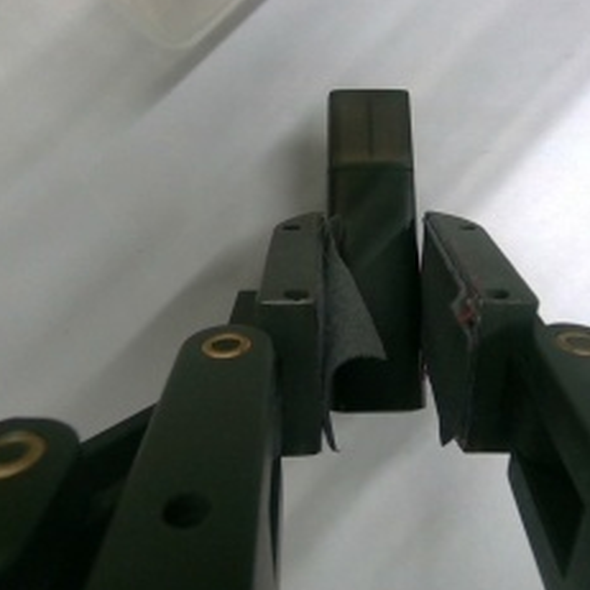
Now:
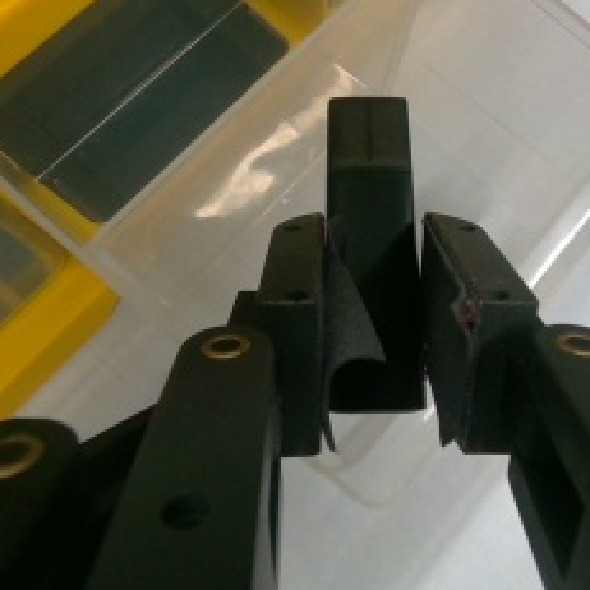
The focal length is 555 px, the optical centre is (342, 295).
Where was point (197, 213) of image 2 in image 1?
out of view
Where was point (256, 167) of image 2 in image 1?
out of view
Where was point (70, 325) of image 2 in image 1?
out of view
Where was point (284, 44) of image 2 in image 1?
out of view
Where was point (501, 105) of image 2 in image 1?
out of view
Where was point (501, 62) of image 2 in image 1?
out of view
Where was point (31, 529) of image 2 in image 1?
on the gripper
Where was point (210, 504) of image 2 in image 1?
on the gripper
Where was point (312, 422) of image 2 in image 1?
on the gripper
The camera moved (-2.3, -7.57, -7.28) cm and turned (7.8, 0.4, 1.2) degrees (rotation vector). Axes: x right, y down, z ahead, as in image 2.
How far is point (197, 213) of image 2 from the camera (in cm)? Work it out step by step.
In image 1: out of view, so can't triangulate
Estimated depth ≈ 21.3 cm
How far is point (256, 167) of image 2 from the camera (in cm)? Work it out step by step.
In image 1: out of view, so can't triangulate
Estimated depth ≈ 21.9 cm
